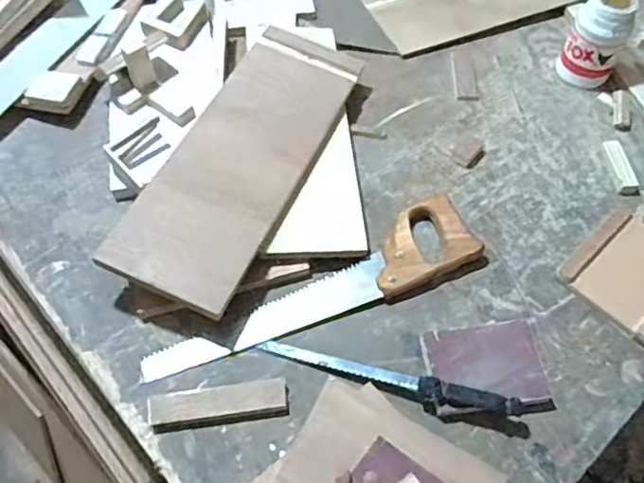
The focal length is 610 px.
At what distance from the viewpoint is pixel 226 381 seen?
68.1 cm

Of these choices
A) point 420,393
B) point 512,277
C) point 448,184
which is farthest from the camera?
point 448,184

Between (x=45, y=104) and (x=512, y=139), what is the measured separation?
65.7 cm

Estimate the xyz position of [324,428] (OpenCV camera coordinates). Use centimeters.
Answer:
(0.2, 19.1, 62.8)

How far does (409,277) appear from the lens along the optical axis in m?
0.73

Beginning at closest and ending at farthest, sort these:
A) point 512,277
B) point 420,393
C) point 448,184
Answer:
point 420,393, point 512,277, point 448,184

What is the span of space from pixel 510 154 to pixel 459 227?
0.16m

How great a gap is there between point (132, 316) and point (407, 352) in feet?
1.06

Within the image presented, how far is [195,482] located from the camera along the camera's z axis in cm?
62.6

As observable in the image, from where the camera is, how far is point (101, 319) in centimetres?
71.9

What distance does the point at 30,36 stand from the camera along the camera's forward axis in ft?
2.96

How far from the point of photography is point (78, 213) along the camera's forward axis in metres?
0.80

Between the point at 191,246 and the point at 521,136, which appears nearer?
the point at 191,246

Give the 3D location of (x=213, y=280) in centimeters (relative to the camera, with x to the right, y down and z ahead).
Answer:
(-12.1, 4.4, 68.4)

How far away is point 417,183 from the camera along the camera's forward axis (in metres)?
0.83

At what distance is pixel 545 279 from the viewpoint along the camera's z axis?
75.5cm

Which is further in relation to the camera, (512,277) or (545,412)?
(512,277)

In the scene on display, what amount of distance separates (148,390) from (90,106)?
1.448ft

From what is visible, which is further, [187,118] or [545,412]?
[187,118]

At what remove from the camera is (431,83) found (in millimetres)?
935

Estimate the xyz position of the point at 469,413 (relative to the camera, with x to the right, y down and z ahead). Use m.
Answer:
(0.160, 0.187, 0.667)

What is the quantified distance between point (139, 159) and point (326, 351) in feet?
1.16

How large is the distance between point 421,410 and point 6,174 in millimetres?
620
